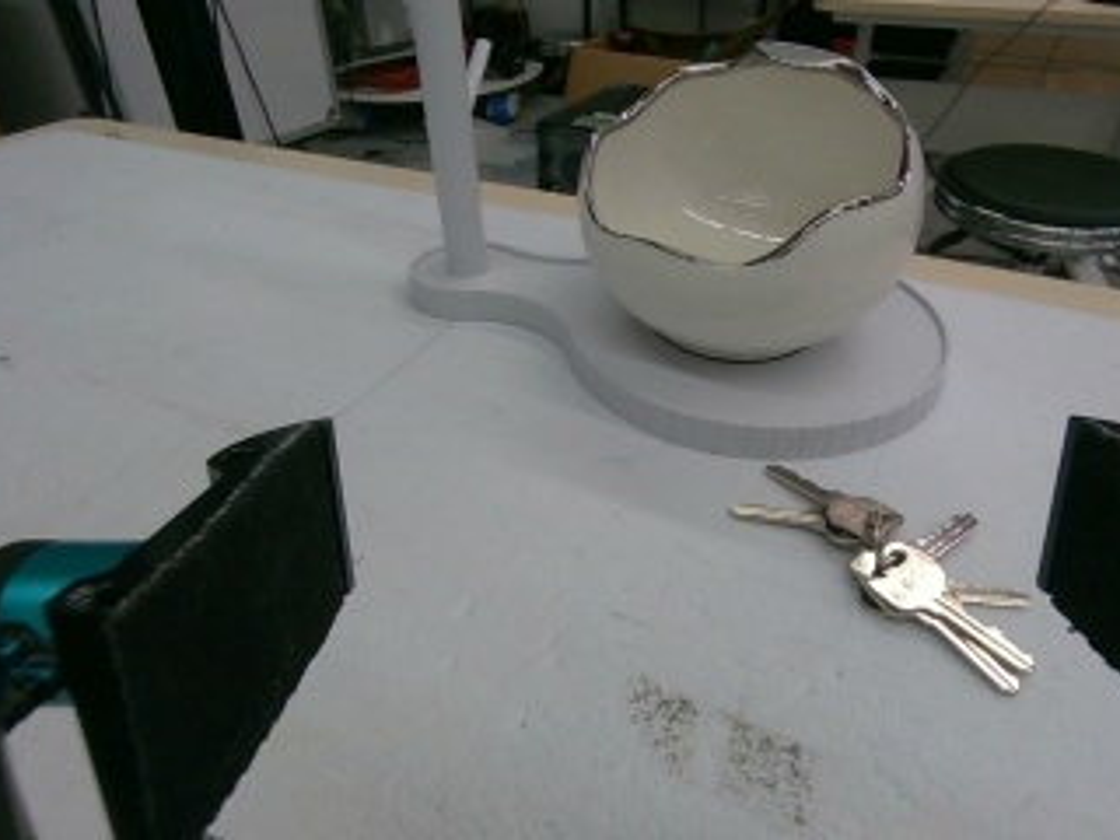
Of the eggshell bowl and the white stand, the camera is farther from the eggshell bowl.
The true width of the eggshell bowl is 126 mm.
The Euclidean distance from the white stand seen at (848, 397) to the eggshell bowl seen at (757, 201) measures 106 mm.
